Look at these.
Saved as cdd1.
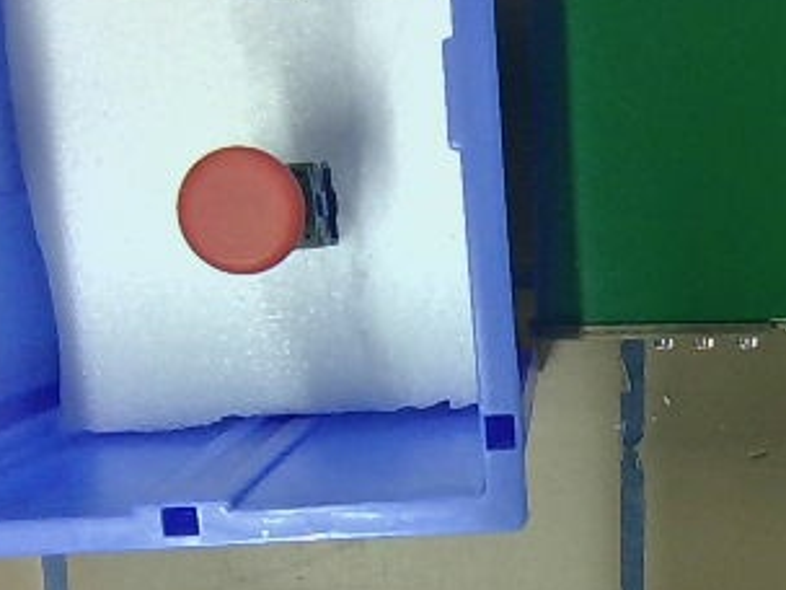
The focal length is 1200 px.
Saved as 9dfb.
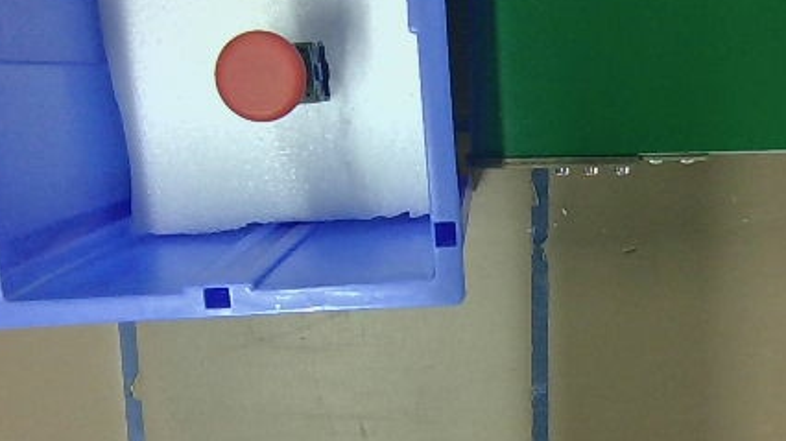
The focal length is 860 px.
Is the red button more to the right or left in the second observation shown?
left
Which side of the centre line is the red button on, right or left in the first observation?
left
